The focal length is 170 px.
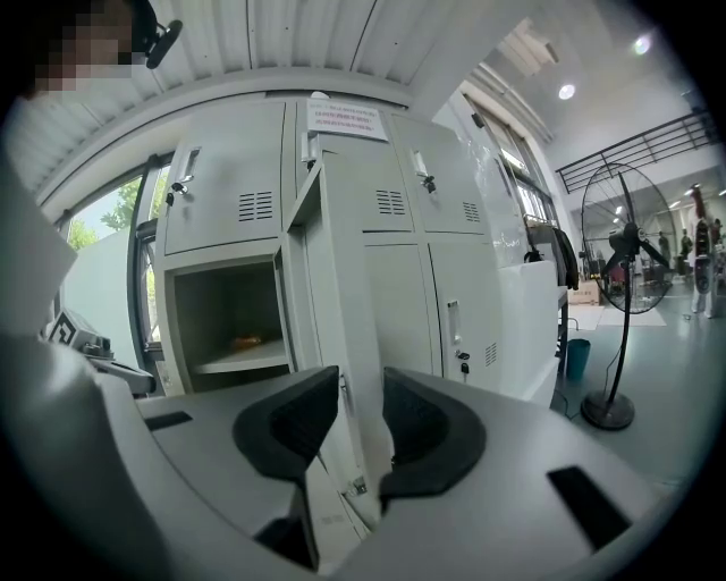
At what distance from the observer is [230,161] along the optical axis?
0.893 ft

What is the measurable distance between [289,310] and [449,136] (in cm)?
78.5

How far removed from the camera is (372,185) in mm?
361

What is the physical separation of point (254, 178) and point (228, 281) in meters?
0.424

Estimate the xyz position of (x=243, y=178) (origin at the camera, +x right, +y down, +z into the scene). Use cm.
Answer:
(-24.7, -22.5, 28.2)

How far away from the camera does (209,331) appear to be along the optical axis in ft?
1.318

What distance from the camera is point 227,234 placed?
0.893ft

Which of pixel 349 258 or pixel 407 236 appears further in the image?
pixel 407 236

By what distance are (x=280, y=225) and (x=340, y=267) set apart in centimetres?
27.0

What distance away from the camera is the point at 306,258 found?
0.596 ft

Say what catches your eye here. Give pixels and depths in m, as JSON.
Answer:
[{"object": "door", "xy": [342, 296], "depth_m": 0.099}]

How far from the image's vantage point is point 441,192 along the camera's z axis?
429mm

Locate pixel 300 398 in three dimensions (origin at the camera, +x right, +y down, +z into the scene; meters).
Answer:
(-0.028, 0.051, 0.067)

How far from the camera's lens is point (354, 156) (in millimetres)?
353

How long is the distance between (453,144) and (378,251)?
55.5 centimetres

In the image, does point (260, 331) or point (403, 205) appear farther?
point (260, 331)

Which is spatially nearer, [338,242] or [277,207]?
[338,242]

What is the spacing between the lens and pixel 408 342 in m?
0.364
